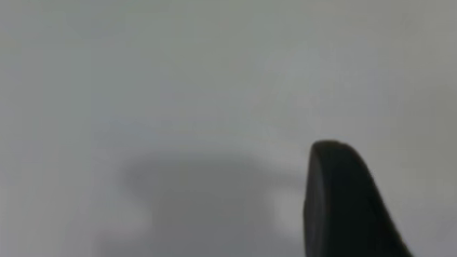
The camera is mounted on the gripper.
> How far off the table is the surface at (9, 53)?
Approx. 0.0 cm.
